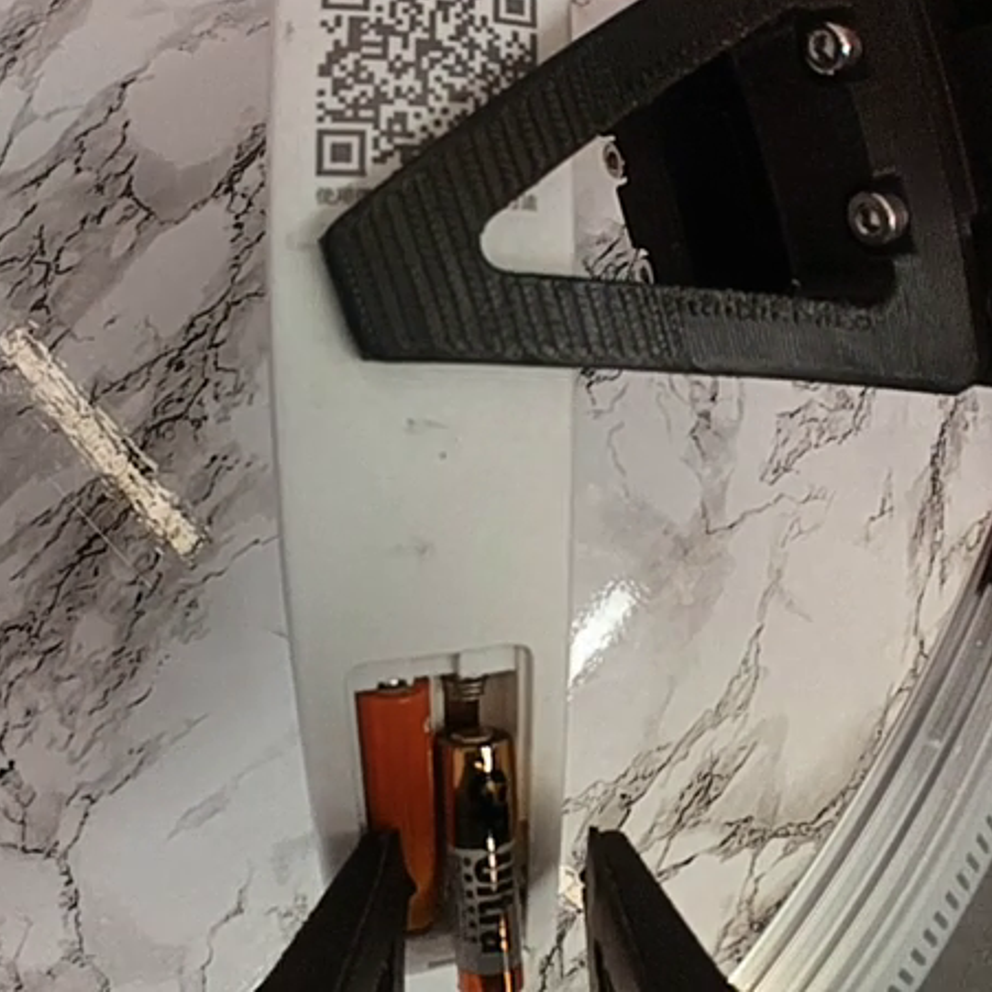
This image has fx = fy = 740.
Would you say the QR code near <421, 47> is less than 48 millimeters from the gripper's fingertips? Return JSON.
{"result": false}
